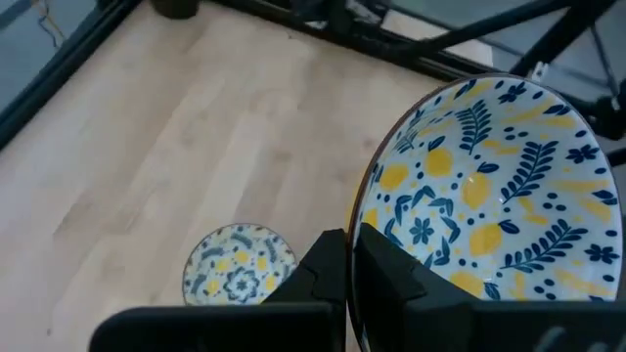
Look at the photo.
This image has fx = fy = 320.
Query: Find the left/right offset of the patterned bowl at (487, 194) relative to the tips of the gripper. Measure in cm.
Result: right: 7.3 centimeters
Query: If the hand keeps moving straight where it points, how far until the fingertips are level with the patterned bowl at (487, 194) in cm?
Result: 4.5 centimeters
